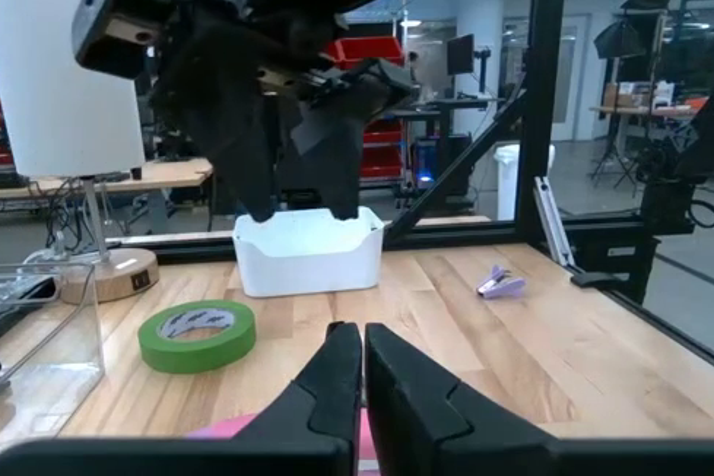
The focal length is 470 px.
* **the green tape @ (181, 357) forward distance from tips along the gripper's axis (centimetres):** 29.6
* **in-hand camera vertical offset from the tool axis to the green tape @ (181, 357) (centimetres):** down: 17.9
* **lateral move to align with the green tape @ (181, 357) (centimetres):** left: 14.3
